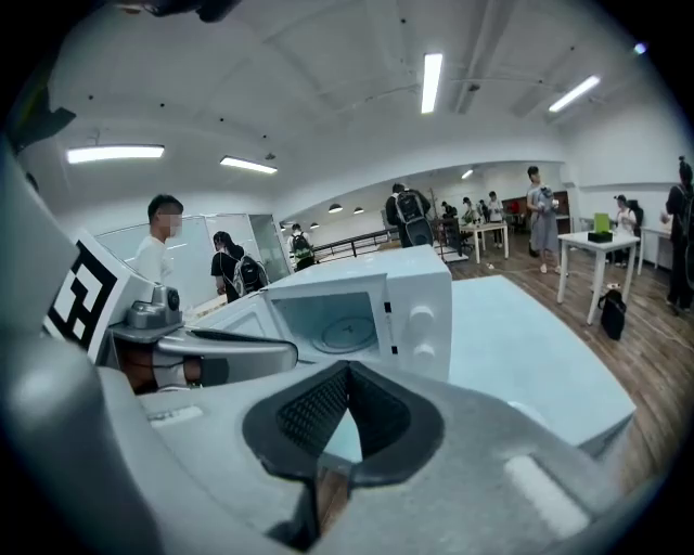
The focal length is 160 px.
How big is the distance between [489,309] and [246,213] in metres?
4.45

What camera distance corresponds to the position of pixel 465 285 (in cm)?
69.5

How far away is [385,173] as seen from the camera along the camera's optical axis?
10.537ft

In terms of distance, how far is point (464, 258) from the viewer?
321.0 cm

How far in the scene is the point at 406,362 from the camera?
28.3 centimetres

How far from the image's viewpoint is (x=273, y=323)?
414 mm

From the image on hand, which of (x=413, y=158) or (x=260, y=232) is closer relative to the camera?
(x=413, y=158)

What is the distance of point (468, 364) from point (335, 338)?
363 millimetres

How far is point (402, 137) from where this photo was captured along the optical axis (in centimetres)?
280.4

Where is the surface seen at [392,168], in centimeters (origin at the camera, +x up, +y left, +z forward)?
(244.3, -93.0, 313.7)

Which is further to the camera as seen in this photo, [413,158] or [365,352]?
[413,158]

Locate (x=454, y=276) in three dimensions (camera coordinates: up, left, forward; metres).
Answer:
(0.044, -1.821, 2.551)

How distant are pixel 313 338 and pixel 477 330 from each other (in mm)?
503

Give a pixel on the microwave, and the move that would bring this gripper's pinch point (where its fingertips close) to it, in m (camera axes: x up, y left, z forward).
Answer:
(363, 309), offset (-0.054, -0.057, 0.469)

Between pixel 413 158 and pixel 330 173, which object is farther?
pixel 330 173

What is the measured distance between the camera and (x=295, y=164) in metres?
3.57

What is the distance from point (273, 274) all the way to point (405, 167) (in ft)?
13.56

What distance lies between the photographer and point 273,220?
4.12 meters
